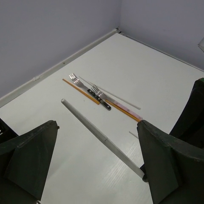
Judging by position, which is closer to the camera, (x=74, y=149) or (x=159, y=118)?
(x=74, y=149)

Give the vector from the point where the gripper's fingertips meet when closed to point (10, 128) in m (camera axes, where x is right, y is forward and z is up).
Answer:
(-0.180, 0.184, -0.036)

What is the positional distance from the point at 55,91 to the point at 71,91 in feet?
0.183

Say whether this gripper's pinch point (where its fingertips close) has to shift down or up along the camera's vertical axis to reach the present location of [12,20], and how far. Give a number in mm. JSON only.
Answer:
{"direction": "up", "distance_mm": 258}

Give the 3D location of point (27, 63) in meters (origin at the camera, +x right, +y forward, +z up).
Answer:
(-0.272, 0.610, 0.139)

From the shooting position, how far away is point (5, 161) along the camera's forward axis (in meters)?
0.073

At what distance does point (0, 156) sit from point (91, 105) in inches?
20.04

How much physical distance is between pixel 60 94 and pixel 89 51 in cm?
28.2

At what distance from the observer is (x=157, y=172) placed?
9.6cm

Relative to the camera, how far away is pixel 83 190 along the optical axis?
0.410m

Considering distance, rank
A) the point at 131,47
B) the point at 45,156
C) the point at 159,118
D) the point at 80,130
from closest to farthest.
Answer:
the point at 45,156
the point at 80,130
the point at 159,118
the point at 131,47

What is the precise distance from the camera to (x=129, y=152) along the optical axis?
476mm

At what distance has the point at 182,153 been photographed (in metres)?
0.071

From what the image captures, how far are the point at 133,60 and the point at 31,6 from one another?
43.9 cm

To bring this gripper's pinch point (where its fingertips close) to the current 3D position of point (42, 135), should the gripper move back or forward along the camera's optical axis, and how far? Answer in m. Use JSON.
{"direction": "back", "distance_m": 0.035}

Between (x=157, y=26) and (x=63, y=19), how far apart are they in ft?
1.450

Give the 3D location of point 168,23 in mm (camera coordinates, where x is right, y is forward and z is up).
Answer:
(300, 746, 353)

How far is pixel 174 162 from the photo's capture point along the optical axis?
73 millimetres

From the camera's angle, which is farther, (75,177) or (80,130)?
(80,130)

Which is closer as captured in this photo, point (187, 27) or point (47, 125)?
point (47, 125)

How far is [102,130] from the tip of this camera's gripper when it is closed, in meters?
0.376

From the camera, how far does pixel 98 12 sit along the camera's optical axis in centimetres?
75.3

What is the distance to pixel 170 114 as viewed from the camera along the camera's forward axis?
0.564 m

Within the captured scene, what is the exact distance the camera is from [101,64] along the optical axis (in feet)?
2.351

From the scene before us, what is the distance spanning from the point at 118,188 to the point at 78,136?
0.603 feet

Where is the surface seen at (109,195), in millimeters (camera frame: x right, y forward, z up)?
(18, 406, -231)

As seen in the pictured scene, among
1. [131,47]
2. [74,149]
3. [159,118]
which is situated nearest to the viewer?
[74,149]
